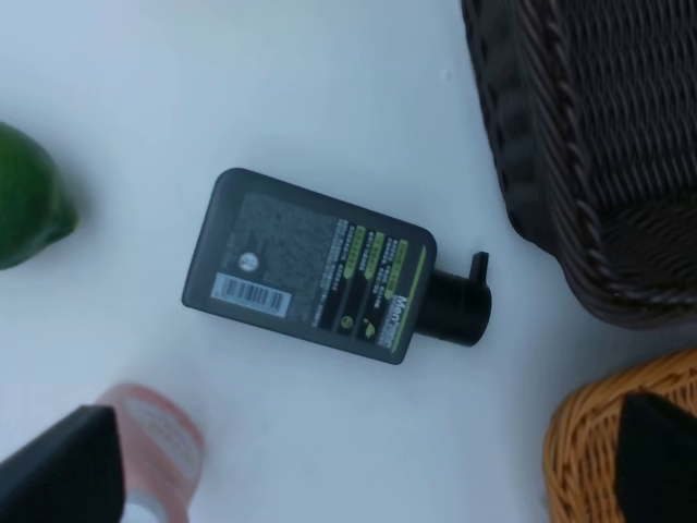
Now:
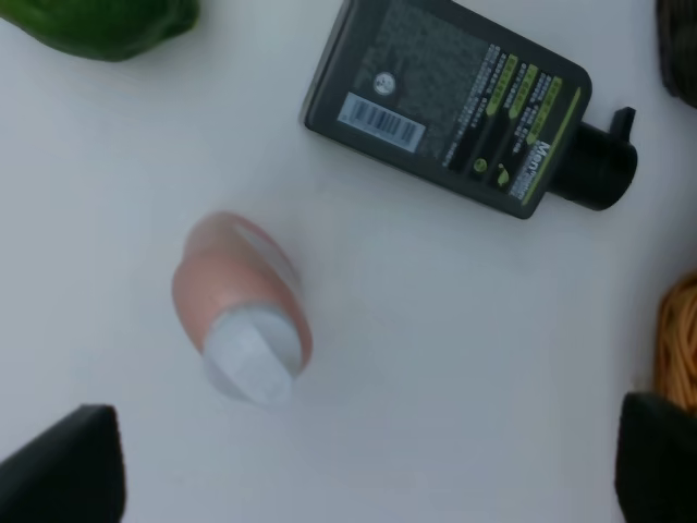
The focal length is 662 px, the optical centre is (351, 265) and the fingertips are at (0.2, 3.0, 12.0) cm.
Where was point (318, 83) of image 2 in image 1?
[190, 267]
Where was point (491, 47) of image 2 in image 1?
[340, 221]
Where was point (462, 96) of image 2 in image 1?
[320, 265]
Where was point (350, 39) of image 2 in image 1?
[213, 229]
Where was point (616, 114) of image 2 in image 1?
[474, 259]
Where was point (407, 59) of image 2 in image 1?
[266, 239]
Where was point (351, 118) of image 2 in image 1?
[222, 294]
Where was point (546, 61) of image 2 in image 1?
[391, 227]
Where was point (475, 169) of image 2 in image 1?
[342, 325]
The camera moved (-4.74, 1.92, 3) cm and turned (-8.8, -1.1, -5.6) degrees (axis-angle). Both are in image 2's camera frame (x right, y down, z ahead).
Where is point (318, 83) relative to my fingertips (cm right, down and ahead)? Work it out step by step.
In image 1: (190, 267)
Lens distortion: small
With the camera's turn undone = (190, 267) rotated by (8.8, 1.1, 5.6) degrees = (207, 150)
Shift in x = 207 - 318 = -111 px
Pixels from centre = 207 - 351 = -144 px
Depth = (focal length * move right - pixels from centre * move ahead) / shift = (662 * (-4.74) - (-144) * 3) / (-111) = (-3137.88 - (-432)) / (-111) = -2705.88 / (-111) = 24.4 cm
Right of the camera = (x - centre x) * depth / focal length = (318 - 351) * 24.4 / 662 = -1.2 cm
Down from the camera = (y - centre y) * depth / focal length = (83 - 265) * 24.4 / 662 = -6.7 cm
From the fingertips = (right, down, depth) - fingertips = (-1.2, -6.7, 24.4) - (0.2, 3.0, 12.0) = (-1.4, -9.7, 12.4) cm
Would the fingertips close on that exact spot? no
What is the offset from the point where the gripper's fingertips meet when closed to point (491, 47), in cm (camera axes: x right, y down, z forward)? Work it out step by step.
In image 1: (340, 221)
Lens distortion: small
With the camera's turn undone = (340, 221) rotated by (8.8, 1.1, 5.6) degrees = (362, 117)
Shift in x = 362 - 491 = -129 px
Pixels from centre = 362 - 351 = 11 px
Depth = (focal length * move right - pixels from centre * move ahead) / shift = (662 * (-4.74) - 11 * 3) / (-129) = (-3137.88 - 33) / (-129) = -3170.88 / (-129) = 24.6 cm
Right of the camera = (x - centre x) * depth / focal length = (491 - 351) * 24.6 / 662 = 5.2 cm
Down from the camera = (y - centre y) * depth / focal length = (47 - 265) * 24.6 / 662 = -8.1 cm
From the fingertips = (right, down, depth) - fingertips = (5.2, -8.1, 24.6) - (0.2, 3.0, 12.0) = (5.0, -11.1, 12.6) cm
Would the fingertips close on that exact spot? no
